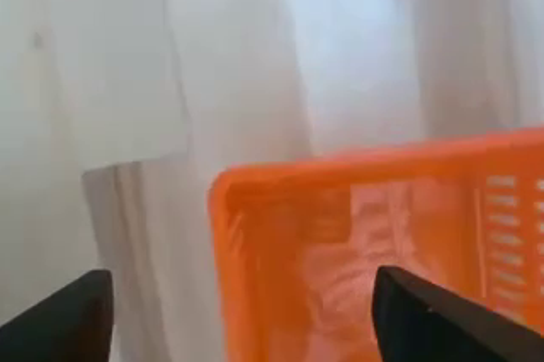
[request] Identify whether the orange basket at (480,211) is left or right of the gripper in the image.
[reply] right
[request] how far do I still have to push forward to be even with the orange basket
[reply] 9.6 cm
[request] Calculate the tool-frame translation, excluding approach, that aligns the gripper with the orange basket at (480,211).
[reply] 9.7 cm right, 2.0 cm down
